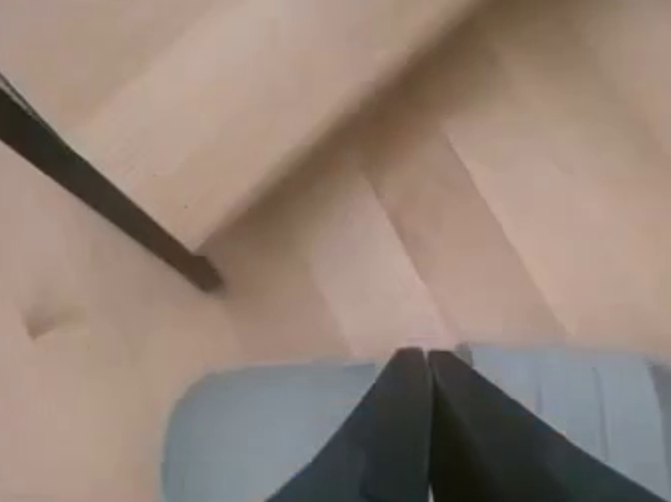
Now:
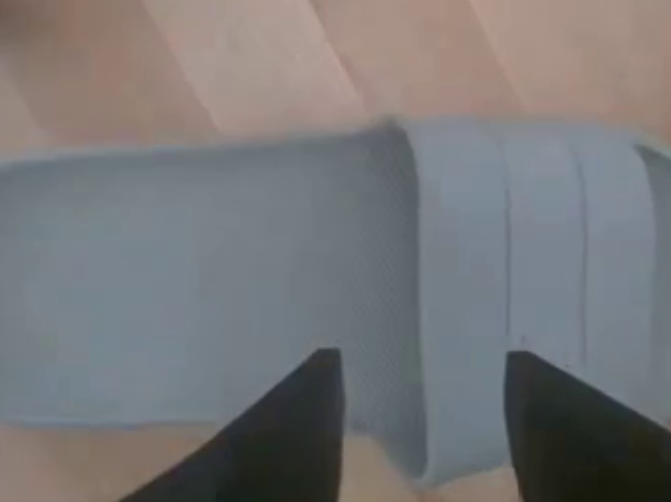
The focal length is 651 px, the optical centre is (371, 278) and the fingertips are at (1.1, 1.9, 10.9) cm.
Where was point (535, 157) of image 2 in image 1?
[560, 363]
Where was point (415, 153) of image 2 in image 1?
[474, 361]
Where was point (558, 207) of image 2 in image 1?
[581, 397]
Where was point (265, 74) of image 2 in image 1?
[385, 317]
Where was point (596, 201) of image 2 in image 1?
[610, 395]
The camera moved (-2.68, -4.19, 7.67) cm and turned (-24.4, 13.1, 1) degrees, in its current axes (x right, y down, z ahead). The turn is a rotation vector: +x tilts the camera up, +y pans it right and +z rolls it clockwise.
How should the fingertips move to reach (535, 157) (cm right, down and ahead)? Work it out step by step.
Same point in image 1: (560, 363)
Lens distortion: small
Corrected for the turn = (560, 363) rotated by (24.4, -13.1, -1) degrees = (407, 78)
Shift in x = 407 - 535 = -128 px
Pixels from centre = 407 - 371 = 36 px
Depth = (focal length × move right - pixels from centre × move ahead) / shift = (651 × (-2.68) - 36 × 7.67) / (-128) = (-1744.68 - 276.12) / (-128) = -2020.8 / (-128) = 15.8 cm
Right of the camera = (x - centre x) × depth / focal length = (535 - 371) × 15.8 / 651 = 4.0 cm
Down from the camera = (y - centre y) × depth / focal length = (157 - 278) × 15.8 / 651 = -2.9 cm
From the fingertips = (right, down, depth) - fingertips = (4.0, -2.9, 15.8) - (1.1, 1.9, 10.9) = (2.9, -4.8, 4.9) cm
Between the fingers? no
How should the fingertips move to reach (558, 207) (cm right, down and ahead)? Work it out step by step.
Same point in image 1: (581, 397)
Lens distortion: small
Corrected for the turn = (581, 397) rotated by (24.4, -13.1, -1) degrees = (425, 113)
Shift in x = 425 - 558 = -133 px
Pixels from centre = 425 - 371 = 54 px
Depth = (focal length × move right - pixels from centre × move ahead) / shift = (651 × (-2.68) - 54 × 7.67) / (-133) = (-1744.68 - 414.18) / (-133) = -2158.86 / (-133) = 16.2 cm
Right of the camera = (x - centre x) × depth / focal length = (558 - 371) × 16.2 / 651 = 4.7 cm
Down from the camera = (y - centre y) × depth / focal length = (207 - 278) × 16.2 / 651 = -1.8 cm
From the fingertips = (right, down, depth) - fingertips = (4.7, -1.8, 16.2) - (1.1, 1.9, 10.9) = (3.6, -3.7, 5.3) cm
Between the fingers? no
